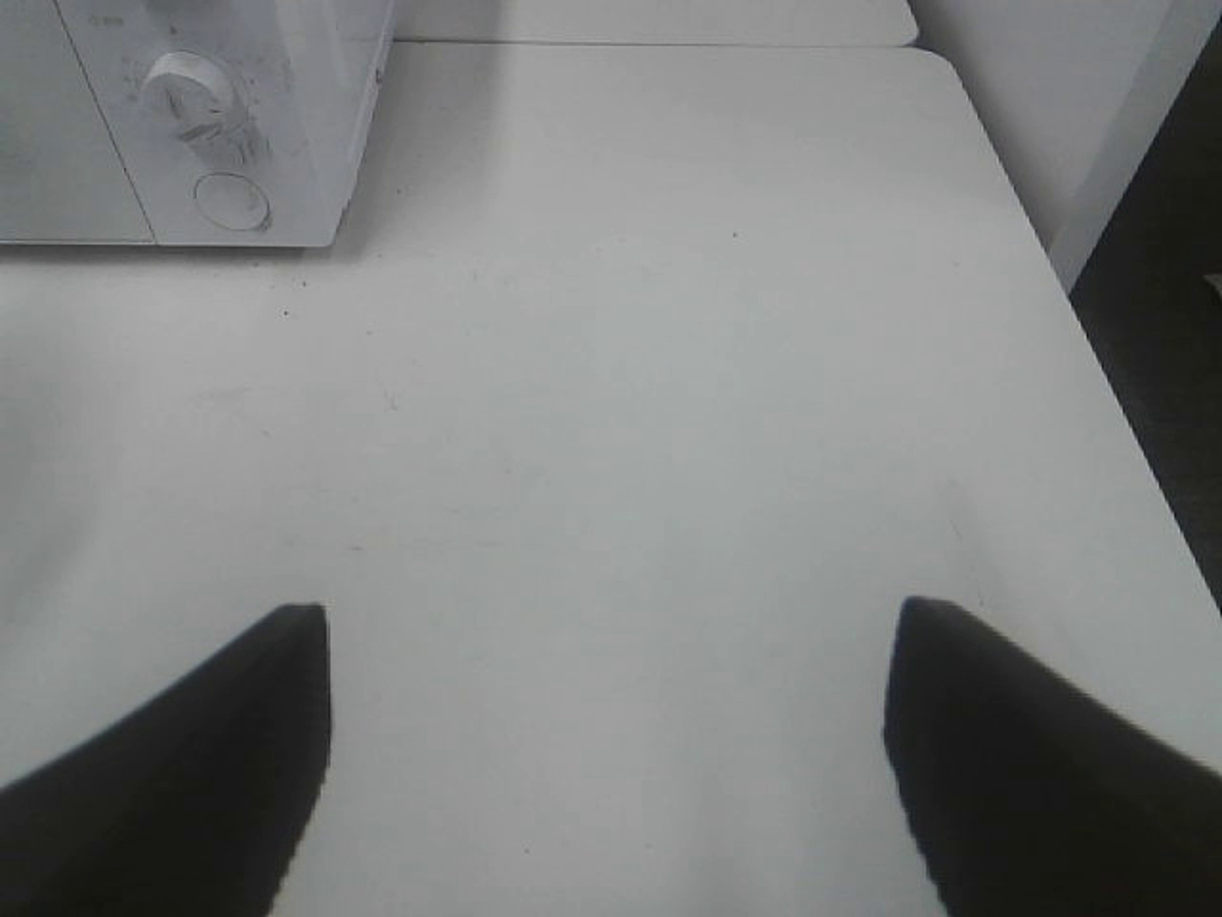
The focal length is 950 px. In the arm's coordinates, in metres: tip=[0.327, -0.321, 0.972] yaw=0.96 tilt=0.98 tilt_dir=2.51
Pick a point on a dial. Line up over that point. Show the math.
Dial: at (182, 86)
Going straight down, the gripper lands: below the picture
Offset right in the picture ≈ -0.177 m
Offset up in the picture ≈ 0.321 m
Picture right, in the arm's axes = (cos(yaw), sin(yaw)) = (cos(0.96), sin(0.96)) = (0.574, 0.819)
Picture up, in the arm's axes = (-sin(yaw), cos(yaw)) = (-0.819, 0.574)
Move = offset right × picture right + offset up × picture up = -0.177 × (0.574, 0.819) + 0.321 × (-0.819, 0.574) = (-0.364, 0.039) m
New position = tip + move = (0.327, -0.321) + (-0.364, 0.039) = (-0.037, -0.282) m
Distance to move = √((-0.364)² + 0.039²) = 0.366 m
Lined up already (within 0.02 m)? 0.366 ≥ 0.02, so no
